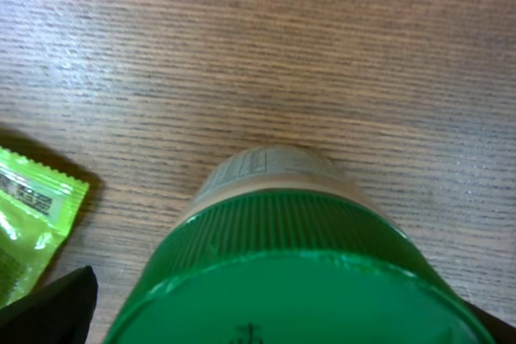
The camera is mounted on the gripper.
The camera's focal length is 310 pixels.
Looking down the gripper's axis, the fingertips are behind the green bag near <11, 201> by 3.7 centimeters.
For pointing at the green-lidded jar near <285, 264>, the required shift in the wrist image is up.
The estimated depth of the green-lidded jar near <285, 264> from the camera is 3.9 centimeters.
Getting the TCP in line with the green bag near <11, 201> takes 9.6 centimeters left and 0.8 centimeters up.
